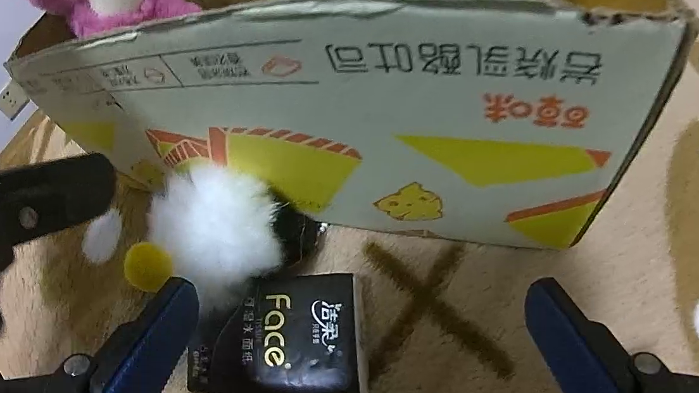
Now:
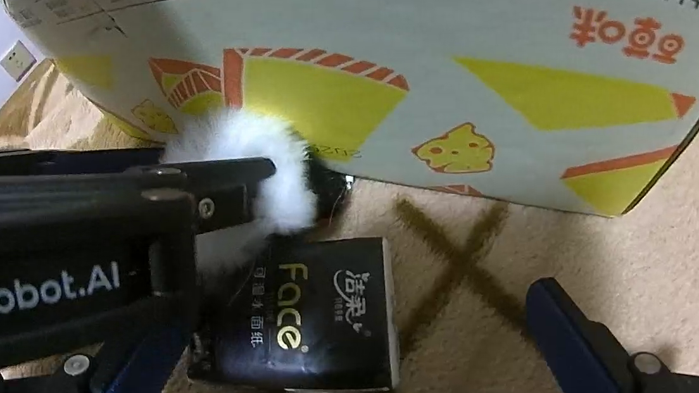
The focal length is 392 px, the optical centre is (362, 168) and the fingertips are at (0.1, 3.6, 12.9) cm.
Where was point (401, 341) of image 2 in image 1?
[371, 363]
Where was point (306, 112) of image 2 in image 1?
[281, 175]
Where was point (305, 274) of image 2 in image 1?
[287, 303]
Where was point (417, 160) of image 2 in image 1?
[379, 211]
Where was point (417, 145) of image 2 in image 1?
[377, 200]
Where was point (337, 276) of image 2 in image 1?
[315, 305]
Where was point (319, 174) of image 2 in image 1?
[298, 222]
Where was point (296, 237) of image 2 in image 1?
[276, 274]
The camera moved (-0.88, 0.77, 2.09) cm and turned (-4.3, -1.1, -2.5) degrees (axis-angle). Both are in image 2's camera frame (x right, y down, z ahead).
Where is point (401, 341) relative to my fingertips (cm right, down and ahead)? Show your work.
Match in image 1: (371, 363)
Lens distortion: too large to triangulate
Depth ≈ 11.6 cm
Right of the camera ≈ 1.3 cm
Down from the camera ≈ 5.5 cm
Offset = (right, down, depth) - fingertips = (1.3, 5.5, 11.6) - (0.1, 3.6, 12.9) = (1.2, 1.9, -1.3) cm
Between the fingers? maybe
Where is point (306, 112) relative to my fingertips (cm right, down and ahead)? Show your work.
Match in image 1: (281, 175)
Lens distortion: small
With the camera's turn undone = (281, 175) rotated by (4.3, 1.1, 2.5) degrees = (289, 142)
Shift in y = 142 - 112 = 30 px
Pixels from centre = 142 - 168 = -26 px
Depth = (focal length × move down - pixels from centre × move ahead) / shift = (392 × 0.77 - (-26) × 2.09) / 30 = (301.84 - (-54.34)) / 30 = 356.18 / 30 = 11.9 cm
Right of the camera = (x - centre x) × depth / focal length = (306 - 362) × 11.9 / 392 = -1.7 cm
Down from the camera = (y - centre y) × depth / focal length = (112 - 168) × 11.9 / 392 = -1.7 cm
Offset = (right, down, depth) - fingertips = (-1.7, -1.7, 11.9) - (0.1, 3.6, 12.9) = (-1.8, -5.3, -1.0) cm
Between the fingers? no
